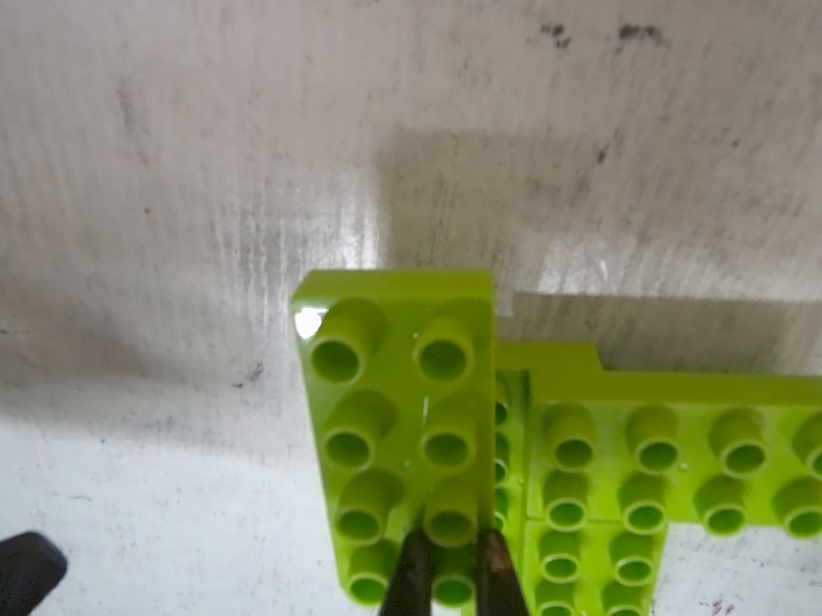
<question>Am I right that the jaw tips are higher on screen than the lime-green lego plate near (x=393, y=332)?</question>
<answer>No.</answer>
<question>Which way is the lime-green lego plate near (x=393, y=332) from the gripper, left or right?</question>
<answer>Relative to the gripper, the lime-green lego plate near (x=393, y=332) is on the left.</answer>
